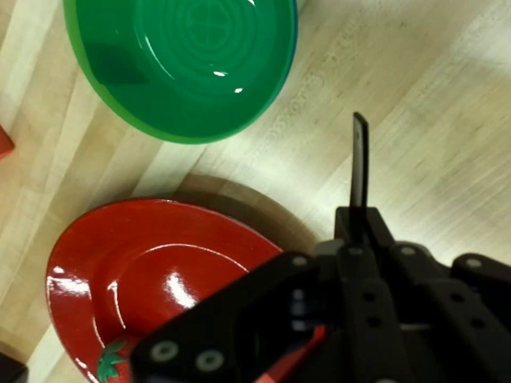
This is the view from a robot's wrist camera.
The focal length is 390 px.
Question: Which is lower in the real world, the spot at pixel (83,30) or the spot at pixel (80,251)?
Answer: The spot at pixel (80,251).

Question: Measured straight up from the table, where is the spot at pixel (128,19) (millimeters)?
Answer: About 17 millimeters.

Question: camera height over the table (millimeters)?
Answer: About 246 millimeters.

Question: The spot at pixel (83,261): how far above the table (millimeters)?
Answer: About 15 millimeters.

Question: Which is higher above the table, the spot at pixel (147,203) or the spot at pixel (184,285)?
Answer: The spot at pixel (147,203).

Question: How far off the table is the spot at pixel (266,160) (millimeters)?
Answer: About 0 millimeters.

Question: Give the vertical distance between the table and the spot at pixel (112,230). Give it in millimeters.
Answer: About 19 millimeters.

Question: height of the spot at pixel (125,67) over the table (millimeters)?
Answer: About 29 millimeters.

